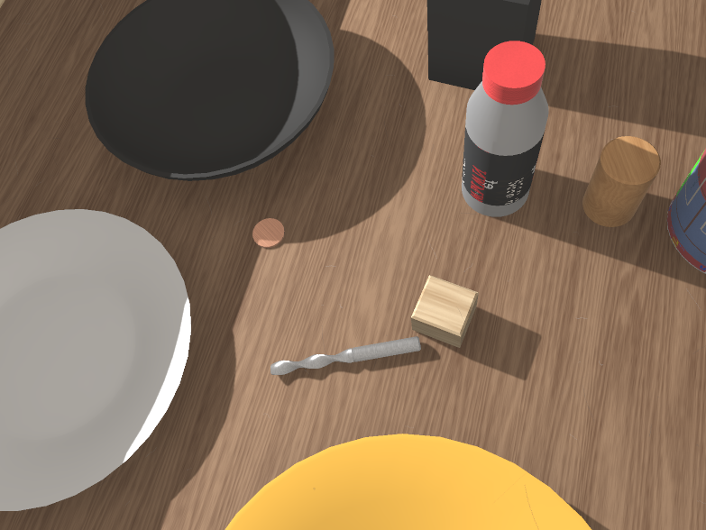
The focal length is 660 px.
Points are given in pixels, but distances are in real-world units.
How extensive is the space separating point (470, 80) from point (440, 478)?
27.1 centimetres

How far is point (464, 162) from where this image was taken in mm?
402

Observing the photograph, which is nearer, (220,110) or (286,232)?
(286,232)

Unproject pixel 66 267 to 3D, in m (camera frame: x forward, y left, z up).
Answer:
(0.444, 0.194, -0.002)

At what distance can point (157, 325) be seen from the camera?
41.3 cm

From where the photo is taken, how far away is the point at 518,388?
382mm

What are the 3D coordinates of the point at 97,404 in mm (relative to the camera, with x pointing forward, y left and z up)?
(403, 157, -85)

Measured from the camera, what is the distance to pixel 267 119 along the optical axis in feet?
1.56

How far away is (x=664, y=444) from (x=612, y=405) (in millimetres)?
33

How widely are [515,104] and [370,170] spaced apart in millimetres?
141

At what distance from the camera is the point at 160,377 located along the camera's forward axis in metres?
0.39

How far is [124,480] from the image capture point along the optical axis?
0.39m

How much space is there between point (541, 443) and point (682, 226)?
0.498ft

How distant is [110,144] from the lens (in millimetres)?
439

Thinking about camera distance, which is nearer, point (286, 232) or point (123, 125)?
point (286, 232)

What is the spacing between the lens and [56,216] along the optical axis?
1.464 ft

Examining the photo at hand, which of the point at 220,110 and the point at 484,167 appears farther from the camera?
the point at 220,110
